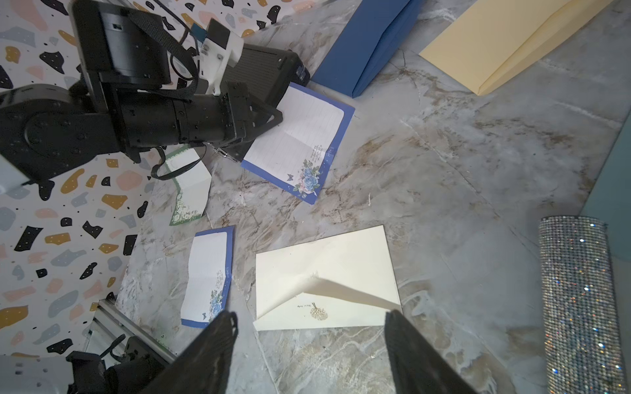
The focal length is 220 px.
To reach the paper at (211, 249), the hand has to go left.
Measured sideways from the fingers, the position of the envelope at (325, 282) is two centimetres to the right.
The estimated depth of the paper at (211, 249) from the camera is forty-three centimetres.
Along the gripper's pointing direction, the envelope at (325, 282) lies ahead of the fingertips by sixteen centimetres.
